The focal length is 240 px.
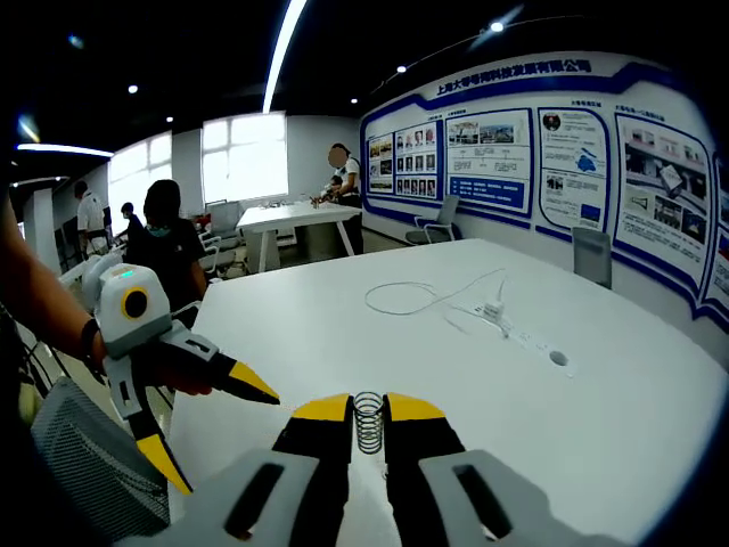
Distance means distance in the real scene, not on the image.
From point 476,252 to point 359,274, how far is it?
1.650ft

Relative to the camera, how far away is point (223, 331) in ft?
1.366

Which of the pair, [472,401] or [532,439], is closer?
[532,439]

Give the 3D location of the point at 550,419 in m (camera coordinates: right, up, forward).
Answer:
(0.238, -0.181, 0.207)

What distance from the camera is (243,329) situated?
0.426 meters

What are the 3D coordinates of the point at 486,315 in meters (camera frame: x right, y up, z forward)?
(0.235, -0.066, 0.435)

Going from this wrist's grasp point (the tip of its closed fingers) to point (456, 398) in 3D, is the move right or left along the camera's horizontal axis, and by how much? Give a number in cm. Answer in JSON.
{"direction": "right", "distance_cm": 11.1}

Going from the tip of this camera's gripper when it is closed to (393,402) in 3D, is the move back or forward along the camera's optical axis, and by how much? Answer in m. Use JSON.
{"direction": "back", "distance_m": 0.035}

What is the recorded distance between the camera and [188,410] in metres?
0.227

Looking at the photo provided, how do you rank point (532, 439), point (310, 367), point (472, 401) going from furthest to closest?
1. point (310, 367)
2. point (472, 401)
3. point (532, 439)

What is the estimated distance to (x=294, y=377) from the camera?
317 mm

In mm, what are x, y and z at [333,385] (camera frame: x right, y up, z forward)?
(-49, -143, 307)

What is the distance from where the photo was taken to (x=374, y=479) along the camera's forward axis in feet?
0.589

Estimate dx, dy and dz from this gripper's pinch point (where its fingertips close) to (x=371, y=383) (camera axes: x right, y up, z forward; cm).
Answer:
(0.0, -7.8, 18.5)

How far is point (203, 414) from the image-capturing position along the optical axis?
0.230 m

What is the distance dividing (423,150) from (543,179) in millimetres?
1780

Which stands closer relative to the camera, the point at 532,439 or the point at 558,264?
the point at 532,439

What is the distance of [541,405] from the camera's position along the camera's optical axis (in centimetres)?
23.4

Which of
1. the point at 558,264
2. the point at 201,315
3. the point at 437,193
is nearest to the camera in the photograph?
the point at 201,315

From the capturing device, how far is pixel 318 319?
467 millimetres

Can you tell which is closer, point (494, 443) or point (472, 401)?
point (494, 443)

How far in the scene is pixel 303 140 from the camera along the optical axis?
3.895m

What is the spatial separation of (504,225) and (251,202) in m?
4.069

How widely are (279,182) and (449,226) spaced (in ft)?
10.577

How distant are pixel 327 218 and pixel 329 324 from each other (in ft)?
6.090

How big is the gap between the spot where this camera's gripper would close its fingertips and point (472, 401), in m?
0.215

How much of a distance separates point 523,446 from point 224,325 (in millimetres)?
553
